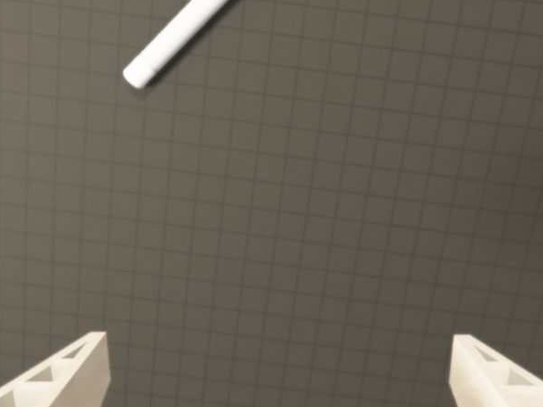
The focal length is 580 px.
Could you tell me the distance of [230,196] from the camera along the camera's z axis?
356 mm

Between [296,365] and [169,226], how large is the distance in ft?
0.410

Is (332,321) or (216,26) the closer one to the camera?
(216,26)

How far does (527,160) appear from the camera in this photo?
346 millimetres

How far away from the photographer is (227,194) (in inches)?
14.02

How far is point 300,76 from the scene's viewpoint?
33.7 cm

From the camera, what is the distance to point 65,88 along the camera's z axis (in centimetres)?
34.3

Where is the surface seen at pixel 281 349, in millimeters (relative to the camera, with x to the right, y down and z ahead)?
(6, 96, 381)

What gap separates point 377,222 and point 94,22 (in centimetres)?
20.5

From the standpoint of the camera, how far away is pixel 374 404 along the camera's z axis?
390mm

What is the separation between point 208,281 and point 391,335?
124 mm

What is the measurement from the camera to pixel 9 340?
0.385 m

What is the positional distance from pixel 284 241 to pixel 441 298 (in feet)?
0.350

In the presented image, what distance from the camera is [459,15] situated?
0.327 metres

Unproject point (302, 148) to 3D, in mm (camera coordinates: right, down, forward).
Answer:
(18, -33, 348)
